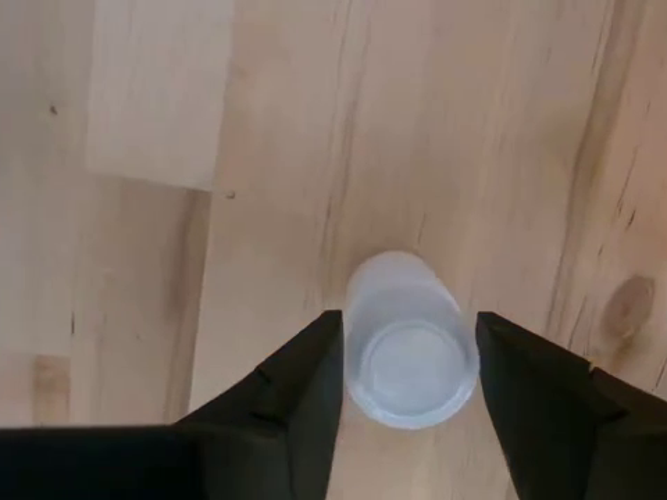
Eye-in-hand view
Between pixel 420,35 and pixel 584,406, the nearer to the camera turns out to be pixel 584,406.
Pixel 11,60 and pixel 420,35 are 128 mm apart.
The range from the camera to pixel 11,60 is 148 mm.
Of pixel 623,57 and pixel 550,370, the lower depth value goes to pixel 550,370.
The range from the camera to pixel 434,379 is 94 mm.
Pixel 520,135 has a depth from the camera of 144 mm.
